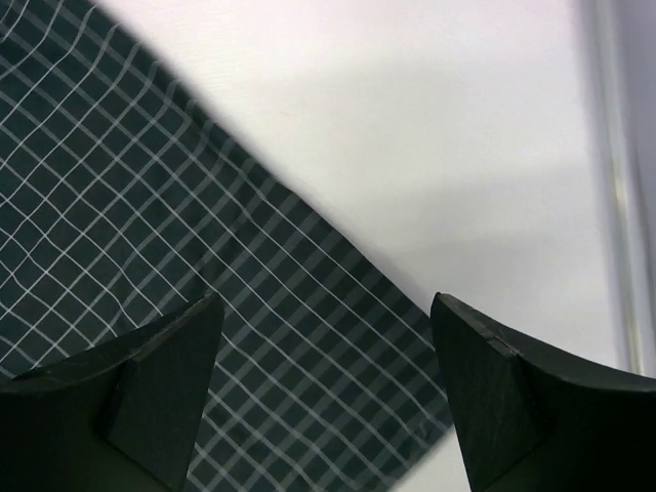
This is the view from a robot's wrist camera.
For the dark checked cloth near (154, 205), what's the left/right correction for the gripper?
=> Left 4.0 inches
how far forward must the claw go to be level with the dark checked cloth near (154, 205)
=> 3.6 inches
